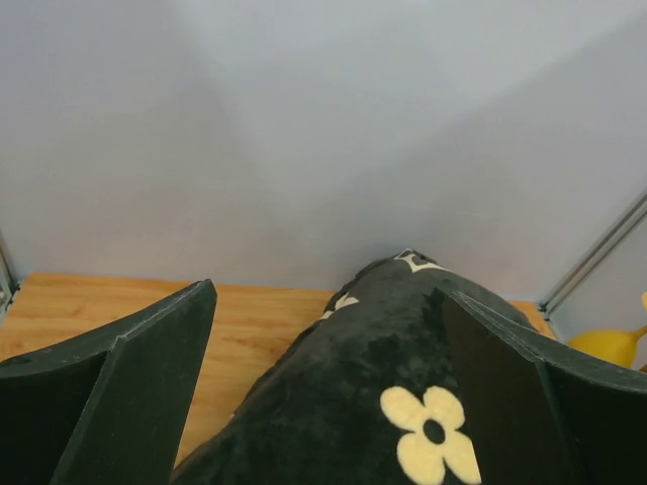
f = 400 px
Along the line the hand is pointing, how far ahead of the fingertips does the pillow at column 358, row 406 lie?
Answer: ~53 mm
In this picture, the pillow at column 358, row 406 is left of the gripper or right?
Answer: right
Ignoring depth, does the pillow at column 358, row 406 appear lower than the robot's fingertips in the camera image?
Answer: yes
